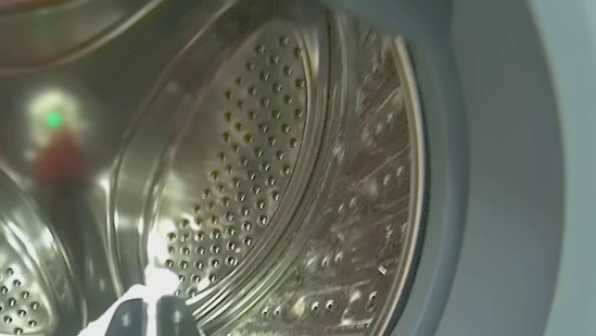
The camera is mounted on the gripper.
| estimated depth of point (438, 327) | 19.9 cm. |
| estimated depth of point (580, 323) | 15.3 cm. |
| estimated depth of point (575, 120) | 13.4 cm. |
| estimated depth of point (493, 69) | 14.5 cm. |
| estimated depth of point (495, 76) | 14.6 cm. |
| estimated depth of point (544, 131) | 14.2 cm. |
